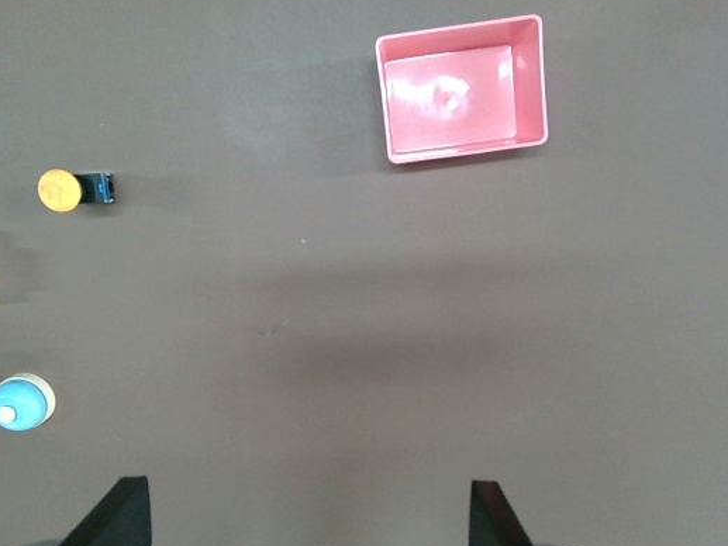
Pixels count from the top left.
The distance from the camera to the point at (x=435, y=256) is 587 mm.
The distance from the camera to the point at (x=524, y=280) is 592 mm.
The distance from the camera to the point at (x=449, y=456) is 630 mm.
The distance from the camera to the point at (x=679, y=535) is 650 mm.
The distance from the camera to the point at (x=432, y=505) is 642 mm.
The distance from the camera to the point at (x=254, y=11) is 541 mm.
